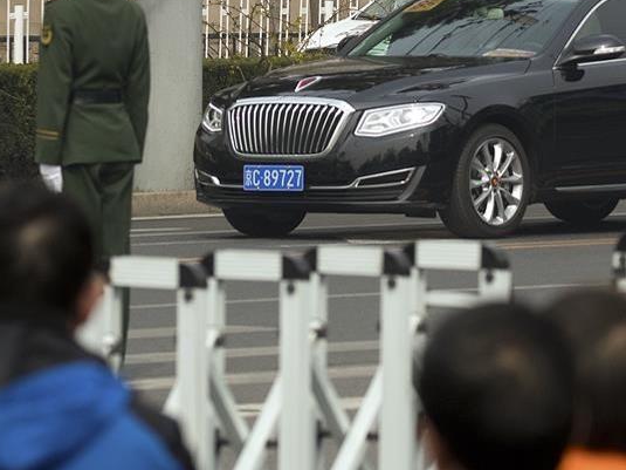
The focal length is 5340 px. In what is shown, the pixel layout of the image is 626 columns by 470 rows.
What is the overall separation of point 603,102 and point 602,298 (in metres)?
26.5

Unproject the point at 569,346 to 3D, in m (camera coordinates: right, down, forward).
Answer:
(0.30, 0.13, 6.26)

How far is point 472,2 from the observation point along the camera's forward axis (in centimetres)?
3462

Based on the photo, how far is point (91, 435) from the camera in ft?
22.1

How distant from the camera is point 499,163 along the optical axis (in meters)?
32.3

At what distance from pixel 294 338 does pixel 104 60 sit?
7.99 m

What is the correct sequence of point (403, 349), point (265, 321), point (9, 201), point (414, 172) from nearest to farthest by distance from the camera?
point (9, 201) → point (403, 349) → point (265, 321) → point (414, 172)

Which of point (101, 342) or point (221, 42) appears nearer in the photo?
point (101, 342)

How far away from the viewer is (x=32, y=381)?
6.66 metres

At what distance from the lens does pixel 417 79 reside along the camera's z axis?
3222 cm

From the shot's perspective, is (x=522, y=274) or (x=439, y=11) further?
(x=439, y=11)

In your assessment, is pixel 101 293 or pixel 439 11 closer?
pixel 101 293

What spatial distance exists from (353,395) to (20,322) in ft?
43.7

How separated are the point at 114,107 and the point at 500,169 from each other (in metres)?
12.8

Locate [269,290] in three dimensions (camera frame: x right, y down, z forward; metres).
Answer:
(-0.23, 0.29, 27.97)

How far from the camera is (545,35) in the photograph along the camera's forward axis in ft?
109

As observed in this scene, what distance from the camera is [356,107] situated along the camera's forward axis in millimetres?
31718

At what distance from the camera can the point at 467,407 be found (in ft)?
19.1

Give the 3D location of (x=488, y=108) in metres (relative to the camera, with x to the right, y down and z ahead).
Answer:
(1.05, -0.76, 32.03)

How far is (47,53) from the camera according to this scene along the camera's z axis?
1965cm

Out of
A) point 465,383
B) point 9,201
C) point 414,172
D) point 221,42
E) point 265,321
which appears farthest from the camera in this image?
point 221,42

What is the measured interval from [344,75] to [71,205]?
84.0ft

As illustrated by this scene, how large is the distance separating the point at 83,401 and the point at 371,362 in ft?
50.5
